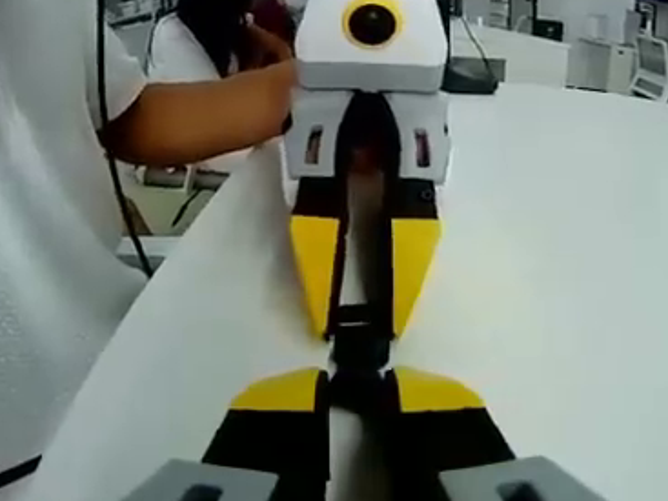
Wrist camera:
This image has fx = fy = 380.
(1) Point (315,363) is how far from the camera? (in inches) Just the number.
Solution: 5.5
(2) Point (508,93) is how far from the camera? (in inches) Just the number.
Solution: 19.6
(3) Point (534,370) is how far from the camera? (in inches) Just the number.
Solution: 5.0
